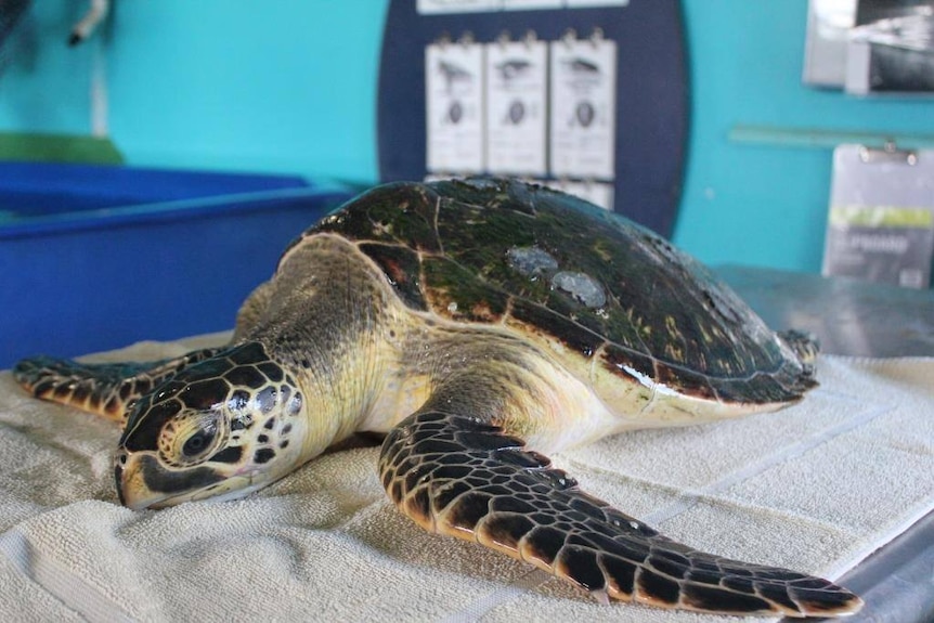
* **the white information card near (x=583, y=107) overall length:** 0.7 ft
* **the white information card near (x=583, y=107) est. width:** 0.3 ft
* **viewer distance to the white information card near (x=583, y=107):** 6.9 ft
